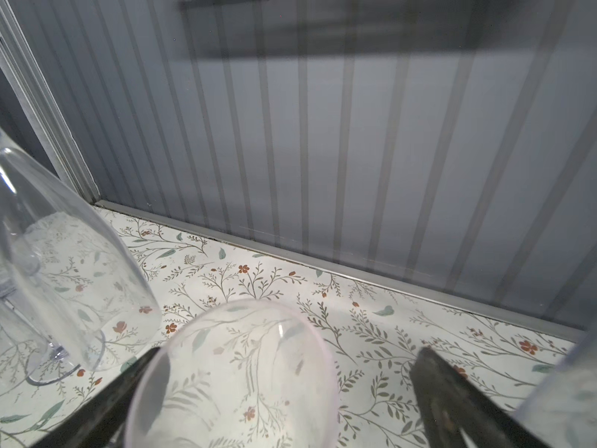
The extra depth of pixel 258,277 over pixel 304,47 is 100 millimetres.
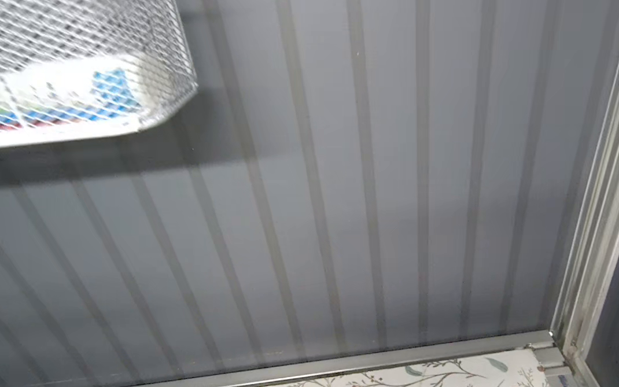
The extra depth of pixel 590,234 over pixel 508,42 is 61 millimetres.
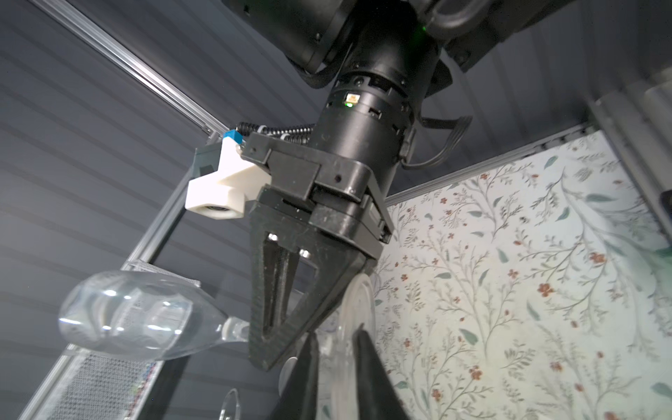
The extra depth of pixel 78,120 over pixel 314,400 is 415 millimetres.
